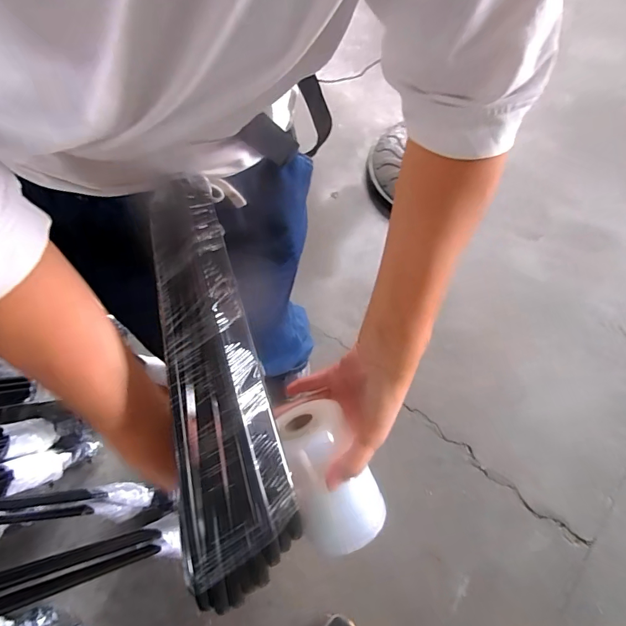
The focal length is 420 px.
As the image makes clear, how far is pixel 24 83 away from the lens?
6.96 inches

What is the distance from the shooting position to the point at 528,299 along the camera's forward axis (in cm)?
125.1

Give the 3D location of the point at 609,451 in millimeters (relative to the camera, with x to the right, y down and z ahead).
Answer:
(762, 357, 1082)

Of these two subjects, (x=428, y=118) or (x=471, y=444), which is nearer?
(x=428, y=118)

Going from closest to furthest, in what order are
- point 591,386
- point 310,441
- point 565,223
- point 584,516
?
point 310,441 → point 584,516 → point 591,386 → point 565,223

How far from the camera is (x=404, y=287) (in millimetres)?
315

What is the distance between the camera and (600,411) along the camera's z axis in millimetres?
1116

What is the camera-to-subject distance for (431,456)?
3.584 ft

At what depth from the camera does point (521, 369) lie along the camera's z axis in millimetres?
1183

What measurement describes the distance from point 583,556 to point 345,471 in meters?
1.026

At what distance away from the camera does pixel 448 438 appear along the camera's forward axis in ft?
3.642

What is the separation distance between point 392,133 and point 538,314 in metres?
0.748

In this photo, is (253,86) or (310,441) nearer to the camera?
(253,86)

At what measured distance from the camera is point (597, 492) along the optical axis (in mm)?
1051

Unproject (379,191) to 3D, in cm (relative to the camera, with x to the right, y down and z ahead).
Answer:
(21.3, -39.0, 134.7)

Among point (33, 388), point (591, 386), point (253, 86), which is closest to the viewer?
point (253, 86)

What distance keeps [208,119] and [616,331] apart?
1.333 metres

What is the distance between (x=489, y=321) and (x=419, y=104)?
103.5 centimetres

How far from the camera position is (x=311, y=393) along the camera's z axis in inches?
15.35

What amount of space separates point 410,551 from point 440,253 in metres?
0.935

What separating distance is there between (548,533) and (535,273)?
2.322ft

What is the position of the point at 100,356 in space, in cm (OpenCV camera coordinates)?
(-15.6, 3.2, 31.1)

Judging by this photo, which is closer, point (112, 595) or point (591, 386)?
point (112, 595)
